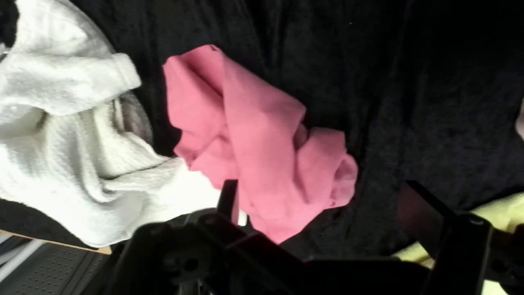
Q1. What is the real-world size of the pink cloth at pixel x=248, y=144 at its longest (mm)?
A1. Approx. 195 millimetres

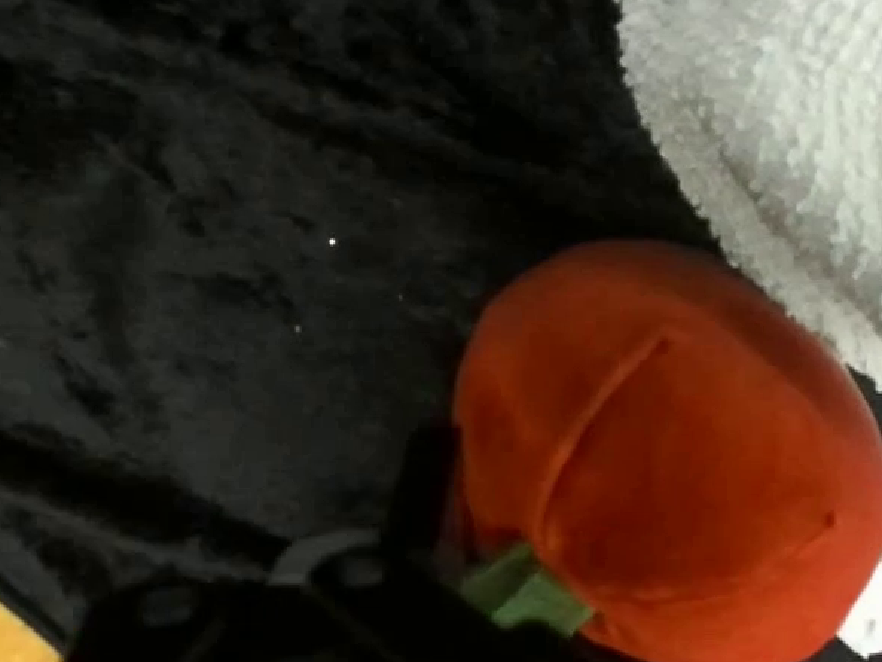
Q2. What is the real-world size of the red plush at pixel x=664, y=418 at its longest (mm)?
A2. Approx. 81 millimetres

